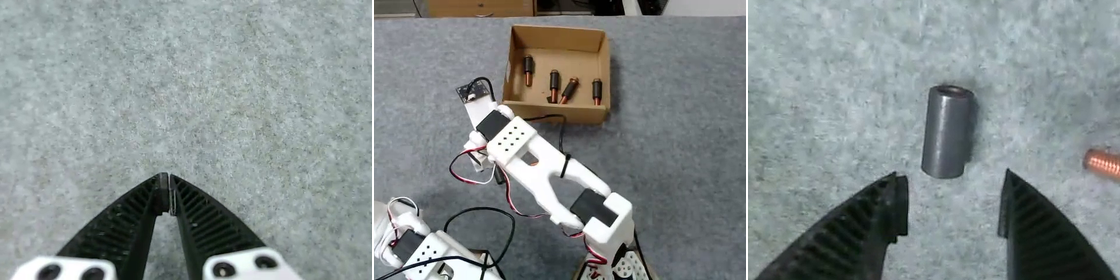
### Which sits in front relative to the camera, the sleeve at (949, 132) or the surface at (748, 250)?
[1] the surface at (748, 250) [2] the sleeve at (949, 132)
2

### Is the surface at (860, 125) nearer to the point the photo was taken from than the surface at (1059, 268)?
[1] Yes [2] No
2

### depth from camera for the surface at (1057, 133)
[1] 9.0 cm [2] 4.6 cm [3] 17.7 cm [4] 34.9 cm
3

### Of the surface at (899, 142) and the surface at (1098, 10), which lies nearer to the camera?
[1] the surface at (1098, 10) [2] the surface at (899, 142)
1

